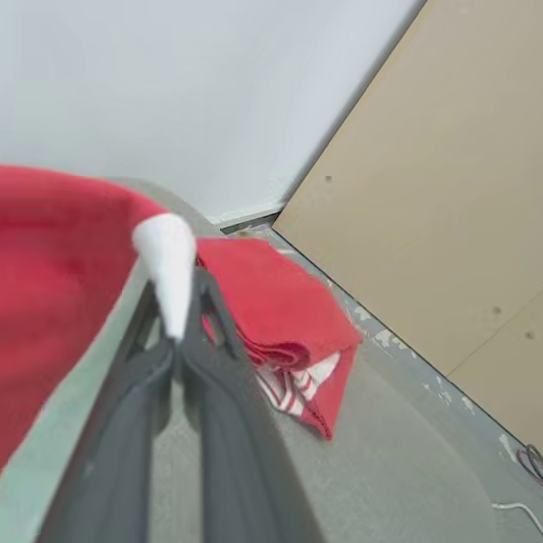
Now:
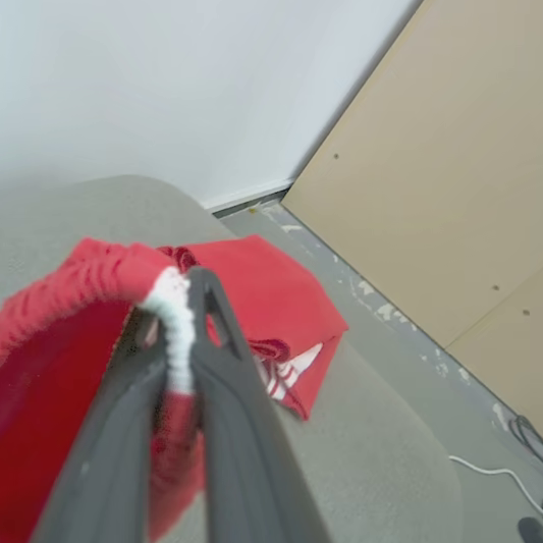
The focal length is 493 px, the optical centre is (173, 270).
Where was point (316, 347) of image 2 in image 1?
[334, 357]
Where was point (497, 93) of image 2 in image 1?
[492, 111]
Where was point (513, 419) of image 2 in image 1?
[521, 449]
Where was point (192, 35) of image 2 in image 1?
[186, 33]
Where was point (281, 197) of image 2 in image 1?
[272, 221]
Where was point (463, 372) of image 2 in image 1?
[466, 401]
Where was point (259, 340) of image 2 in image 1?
[271, 344]
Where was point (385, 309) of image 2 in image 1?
[383, 335]
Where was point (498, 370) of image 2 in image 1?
[503, 397]
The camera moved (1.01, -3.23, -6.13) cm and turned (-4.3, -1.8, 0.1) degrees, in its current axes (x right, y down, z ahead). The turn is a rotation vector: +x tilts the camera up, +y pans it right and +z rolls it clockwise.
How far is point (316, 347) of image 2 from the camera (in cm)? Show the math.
Same point in image 1: (334, 357)
Lens distortion: small
Corrected for the turn = (334, 357) rotated by (4.3, 1.8, -0.1) degrees = (350, 320)
Parallax in x = 350 − 316 = 34 px
Pixels from centre = 350 − 173 = 177 px
Depth = (focal length × move right − pixels from centre × move ahead) / parallax = (493 × 1.01 − 177 × (-6.13)) / 34 = (497.93 − (-1085.01)) / 34 = 1582.94 / 34 = 46.6 cm
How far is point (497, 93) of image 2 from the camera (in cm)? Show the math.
Same point in image 1: (492, 111)
Lens distortion: too large to triangulate
Depth ≈ 102.8 cm
